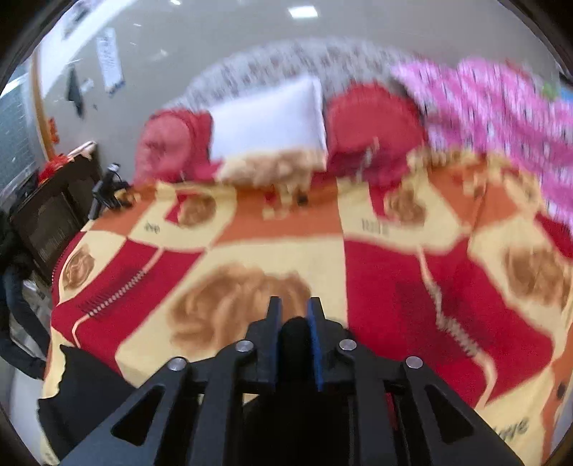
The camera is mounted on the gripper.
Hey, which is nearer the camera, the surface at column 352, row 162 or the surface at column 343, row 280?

The surface at column 343, row 280.

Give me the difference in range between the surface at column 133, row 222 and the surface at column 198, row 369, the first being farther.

42.5 cm.

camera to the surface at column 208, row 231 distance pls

49.2 cm.

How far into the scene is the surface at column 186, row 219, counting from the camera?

51.5 cm.

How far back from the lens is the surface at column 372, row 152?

47.0 cm.

